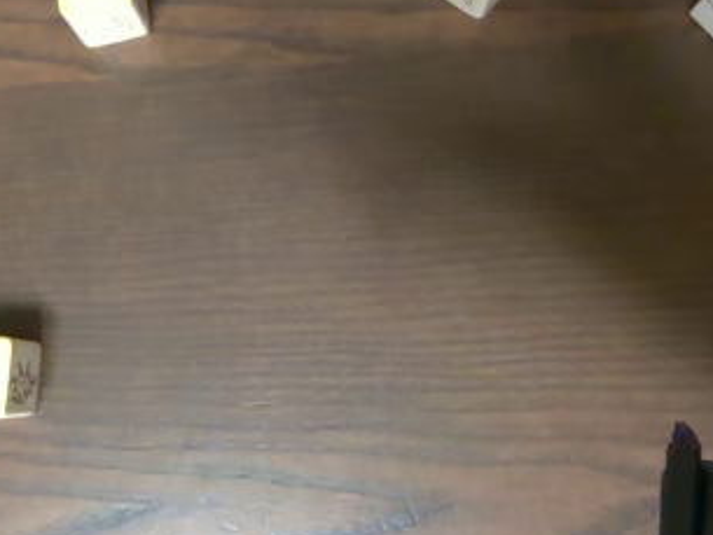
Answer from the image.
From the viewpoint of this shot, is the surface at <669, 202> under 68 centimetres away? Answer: yes
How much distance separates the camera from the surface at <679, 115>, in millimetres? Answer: 321 millimetres
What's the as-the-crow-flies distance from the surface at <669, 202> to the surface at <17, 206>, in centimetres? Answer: 26.7 centimetres
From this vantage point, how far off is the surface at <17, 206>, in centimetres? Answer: 31.0 centimetres
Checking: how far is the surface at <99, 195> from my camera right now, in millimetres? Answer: 312 millimetres
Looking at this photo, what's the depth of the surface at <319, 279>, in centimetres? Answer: 30.7 centimetres
